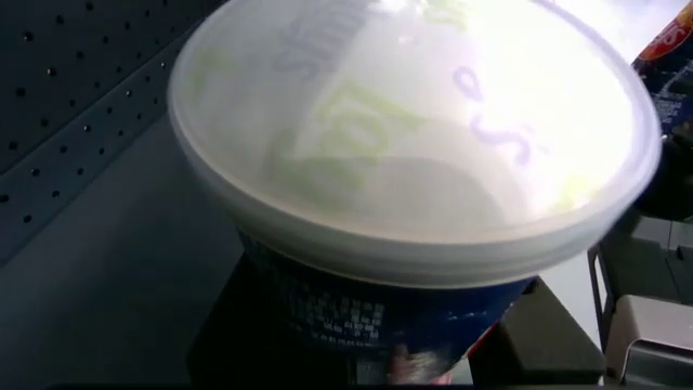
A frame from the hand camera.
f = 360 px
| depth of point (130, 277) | 24 cm |
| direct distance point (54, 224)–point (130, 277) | 8 cm |
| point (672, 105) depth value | 31 cm |
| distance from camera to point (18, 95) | 23 cm |
